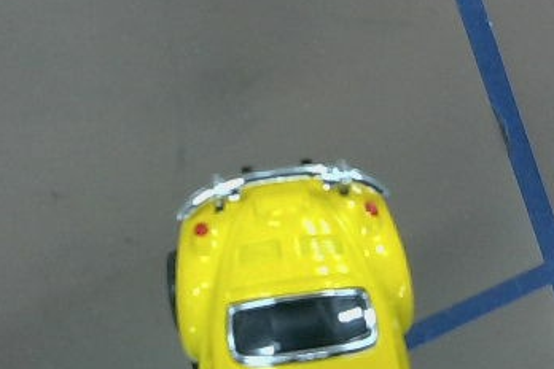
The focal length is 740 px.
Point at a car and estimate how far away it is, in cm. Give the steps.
Position in the image: (292, 301)
Opposite edges: (192, 362), (407, 348)
Span in the image = √((407 - 192)² + (362 - 348)²) = 215 px
Physical span ≈ 3.9 cm
Distance from the camera = focal length · physical span / span in the image = 740 · 3.9 / 215 = 13.4 cm
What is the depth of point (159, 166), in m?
0.274
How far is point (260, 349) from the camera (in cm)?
12.6
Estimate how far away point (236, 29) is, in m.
0.269
